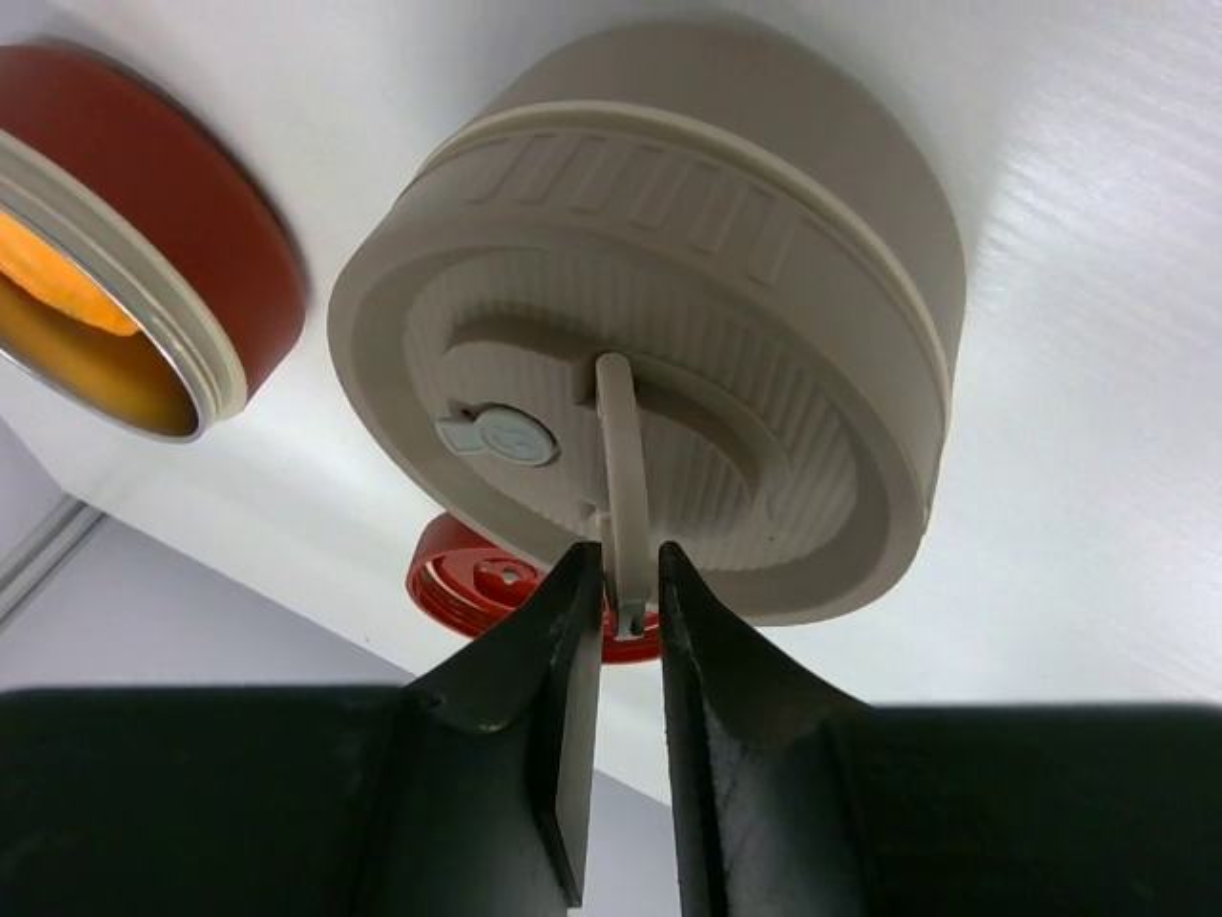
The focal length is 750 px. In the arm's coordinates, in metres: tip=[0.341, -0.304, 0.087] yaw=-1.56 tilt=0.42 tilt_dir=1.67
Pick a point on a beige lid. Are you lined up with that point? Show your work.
Beige lid: pixel (684, 199)
Spot straight below the gripper: (739, 336)
Error right in the picture ≈ 0.003 m
Error up in the picture ≈ 0.069 m
Picture right, in the arm's axes = (cos(yaw), sin(yaw)) = (cos(-1.56), sin(-1.56)) = (0.011, -1.000)
Picture up, in the arm's axes = (-sin(yaw), cos(yaw)) = (1.000, 0.011)
Move = error right · picture right + error up · picture up = 0.003 · (0.011, -1.000) + 0.069 · (1.000, 0.011) = (0.069, -0.002) m
Target = tip + move = (0.341, -0.304) + (0.069, -0.002) = (0.410, -0.306) m
Distance to move = √(0.069² + (-0.002)²) = 0.069 m
Lined up (within 0.02 m)? 0.069 ≥ 0.02, so no
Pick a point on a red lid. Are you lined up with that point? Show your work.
Red lid: pixel (464, 581)
Spot straight below the gripper: (739, 336)
Error right in the picture ≈ -0.097 m
Error up in the picture ≈ -0.152 m
Picture right, in the arm's axes = (cos(yaw), sin(yaw)) = (cos(-1.56), sin(-1.56)) = (0.011, -1.000)
Picture up, in the arm's axes = (-sin(yaw), cos(yaw)) = (1.000, 0.011)
Move = error right · picture right + error up · picture up = -0.097 · (0.011, -1.000) + (-0.152) · (1.000, 0.011) = (-0.153, 0.095) m
Target = tip + move = (0.341, -0.304) + (-0.153, 0.095) = (0.188, -0.209) m
Distance to move = √((-0.153)² + 0.095²) = 0.180 m
Lined up (within 0.02 m)? 0.180 ≥ 0.02, so no
